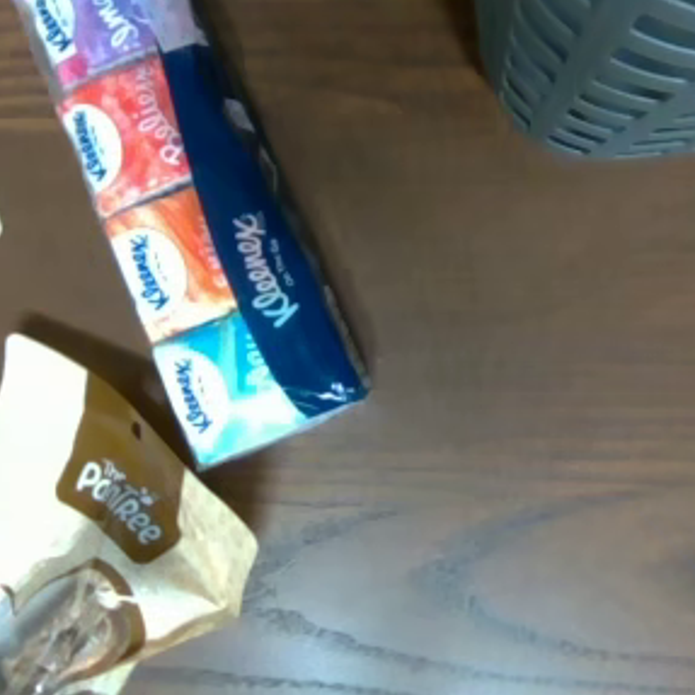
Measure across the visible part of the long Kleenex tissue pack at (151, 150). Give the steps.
Actual size ≈ 7.1 cm
Edge pixels: (86, 178), (247, 111)
Size in the image = √((247 - 86)² + (178 - 111)²) = 174 px
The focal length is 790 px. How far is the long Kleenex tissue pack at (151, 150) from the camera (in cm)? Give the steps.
Depth = focal length × actual size / size in the image = 790 × 7.1 / 174 = 32.2 cm
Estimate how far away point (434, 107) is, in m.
0.367
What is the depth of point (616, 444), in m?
0.353
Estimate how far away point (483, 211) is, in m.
0.363
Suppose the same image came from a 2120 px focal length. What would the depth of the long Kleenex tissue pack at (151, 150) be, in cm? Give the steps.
Depth = focal length × actual size / size in the image = 2120 × 7.1 / 174 = 86.5 cm
